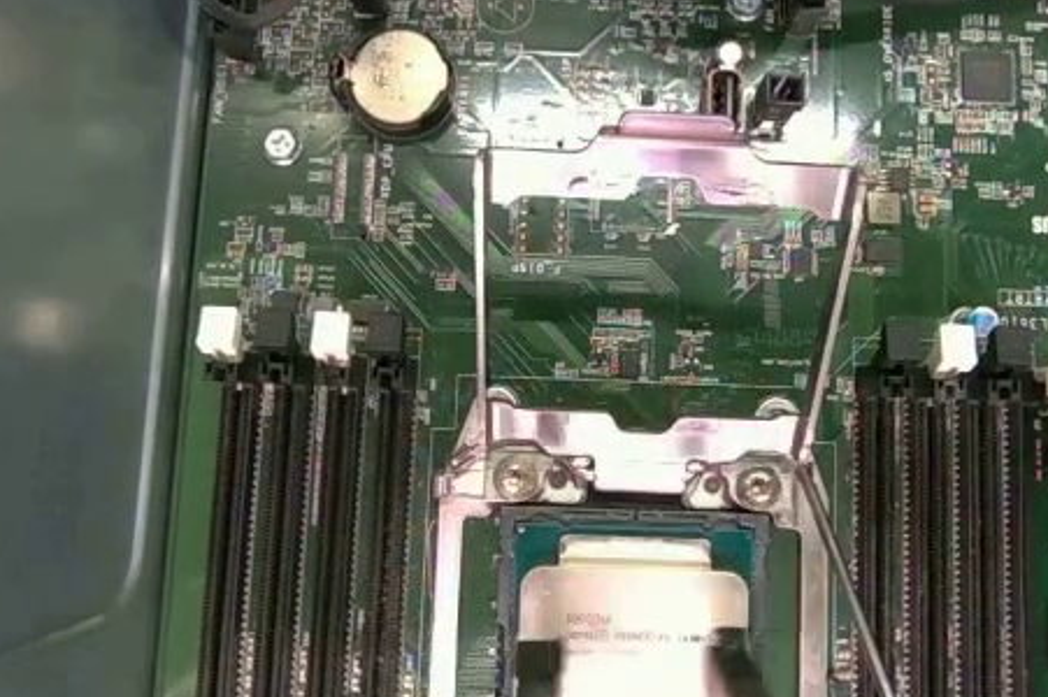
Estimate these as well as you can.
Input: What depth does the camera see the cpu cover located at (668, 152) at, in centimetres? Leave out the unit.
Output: 18.8
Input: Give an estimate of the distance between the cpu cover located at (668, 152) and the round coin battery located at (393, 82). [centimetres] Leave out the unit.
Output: 5.7
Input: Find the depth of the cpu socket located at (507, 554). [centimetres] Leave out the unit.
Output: 17.4
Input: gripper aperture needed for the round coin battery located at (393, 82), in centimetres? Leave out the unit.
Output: 2.3
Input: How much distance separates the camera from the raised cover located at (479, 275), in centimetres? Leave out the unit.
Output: 18.4
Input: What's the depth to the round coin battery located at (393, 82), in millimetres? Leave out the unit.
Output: 185
